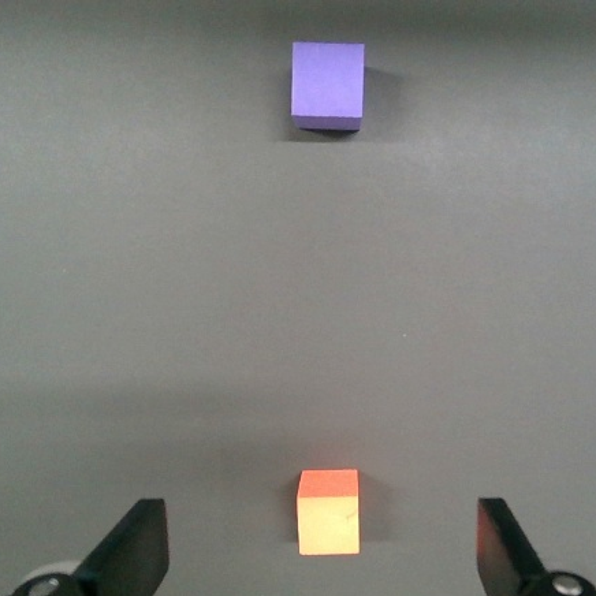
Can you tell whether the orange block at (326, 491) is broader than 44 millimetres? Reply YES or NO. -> YES
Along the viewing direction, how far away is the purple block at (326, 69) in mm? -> 446 millimetres
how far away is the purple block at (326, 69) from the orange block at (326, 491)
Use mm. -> 393 millimetres
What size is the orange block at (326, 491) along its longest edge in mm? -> 82 millimetres
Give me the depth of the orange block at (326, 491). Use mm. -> 532 millimetres
